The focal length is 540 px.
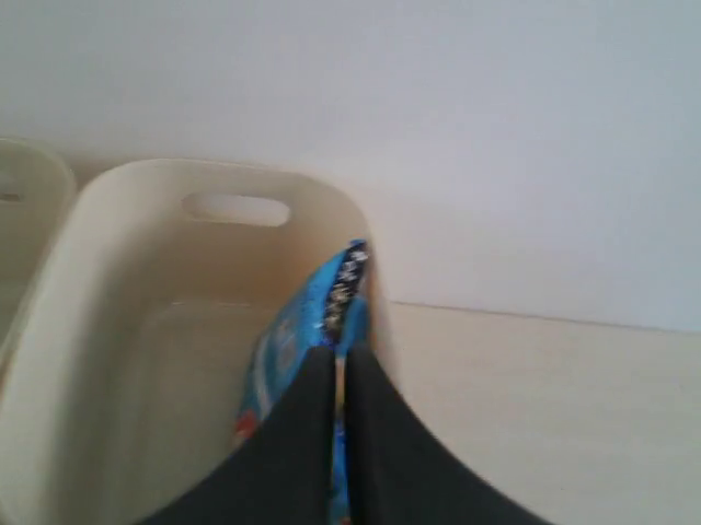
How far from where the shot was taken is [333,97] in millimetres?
347

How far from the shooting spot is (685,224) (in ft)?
1.404

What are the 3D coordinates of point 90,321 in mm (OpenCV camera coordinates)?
(-155, 49, 328)

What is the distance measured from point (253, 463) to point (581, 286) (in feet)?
1.529

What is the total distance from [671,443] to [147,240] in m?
0.440

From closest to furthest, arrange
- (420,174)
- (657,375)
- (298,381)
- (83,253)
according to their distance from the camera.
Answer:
(298,381), (83,253), (420,174), (657,375)

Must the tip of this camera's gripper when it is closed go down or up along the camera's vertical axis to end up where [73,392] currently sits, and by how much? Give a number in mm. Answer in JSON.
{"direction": "down", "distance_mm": 51}

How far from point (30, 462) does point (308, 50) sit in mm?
254

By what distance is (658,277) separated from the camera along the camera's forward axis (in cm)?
47.3

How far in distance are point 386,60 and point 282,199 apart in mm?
124

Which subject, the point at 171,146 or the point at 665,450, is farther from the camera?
the point at 665,450

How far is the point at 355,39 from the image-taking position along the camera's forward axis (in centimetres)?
31.9

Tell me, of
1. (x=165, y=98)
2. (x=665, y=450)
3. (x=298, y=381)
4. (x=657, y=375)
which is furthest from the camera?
(x=657, y=375)

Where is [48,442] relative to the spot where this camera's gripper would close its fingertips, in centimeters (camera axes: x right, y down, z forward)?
(-14.1, 6.4, 13.7)

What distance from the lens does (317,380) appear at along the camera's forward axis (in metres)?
0.098

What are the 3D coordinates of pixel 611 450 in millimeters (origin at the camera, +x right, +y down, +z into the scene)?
(206, 165, 426)

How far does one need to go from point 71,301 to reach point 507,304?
14.36 inches

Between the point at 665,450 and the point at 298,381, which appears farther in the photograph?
the point at 665,450

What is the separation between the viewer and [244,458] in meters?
0.074

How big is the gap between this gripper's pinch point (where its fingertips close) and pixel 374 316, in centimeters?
20.3

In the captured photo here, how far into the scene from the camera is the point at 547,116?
357mm

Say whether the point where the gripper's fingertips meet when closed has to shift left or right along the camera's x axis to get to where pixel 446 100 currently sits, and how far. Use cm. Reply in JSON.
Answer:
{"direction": "right", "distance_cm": 6.4}

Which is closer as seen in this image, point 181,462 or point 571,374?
point 181,462

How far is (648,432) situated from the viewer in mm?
443

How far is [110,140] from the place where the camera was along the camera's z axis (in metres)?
0.372

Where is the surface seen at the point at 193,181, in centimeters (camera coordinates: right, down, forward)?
(-10.8, -4.1, 37.9)

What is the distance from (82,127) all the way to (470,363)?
35.1 cm
